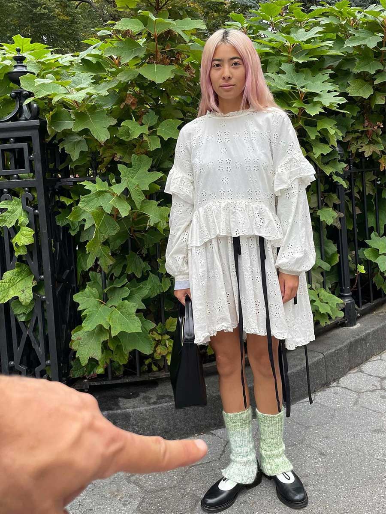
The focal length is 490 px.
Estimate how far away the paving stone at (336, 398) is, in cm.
305.7
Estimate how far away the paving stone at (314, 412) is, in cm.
286.9
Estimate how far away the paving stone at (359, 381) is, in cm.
324.4
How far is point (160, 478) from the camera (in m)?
2.355
